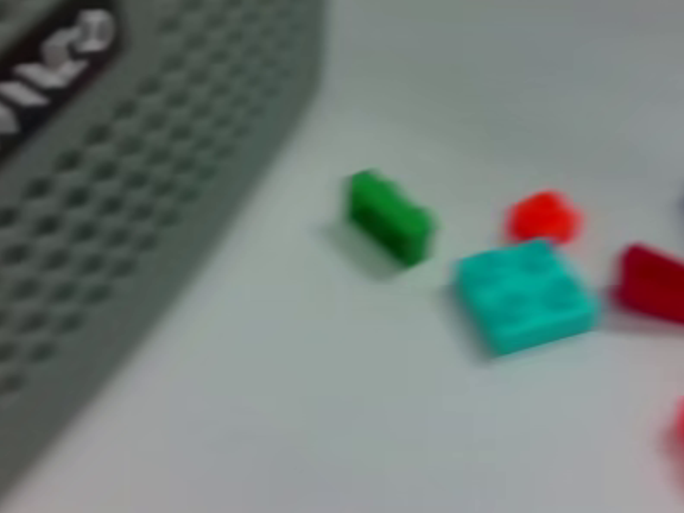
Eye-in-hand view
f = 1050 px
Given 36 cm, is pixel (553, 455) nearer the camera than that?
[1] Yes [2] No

1

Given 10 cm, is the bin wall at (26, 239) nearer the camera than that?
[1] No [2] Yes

1

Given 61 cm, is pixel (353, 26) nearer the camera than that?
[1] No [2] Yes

2

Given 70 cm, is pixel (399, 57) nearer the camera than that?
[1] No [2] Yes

2

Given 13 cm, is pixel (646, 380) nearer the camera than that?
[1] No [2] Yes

1

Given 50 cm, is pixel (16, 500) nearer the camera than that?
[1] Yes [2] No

1

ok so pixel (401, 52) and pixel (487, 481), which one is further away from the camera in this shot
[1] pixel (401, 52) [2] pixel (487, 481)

1

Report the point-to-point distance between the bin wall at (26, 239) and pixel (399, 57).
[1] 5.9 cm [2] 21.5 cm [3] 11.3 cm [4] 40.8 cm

2

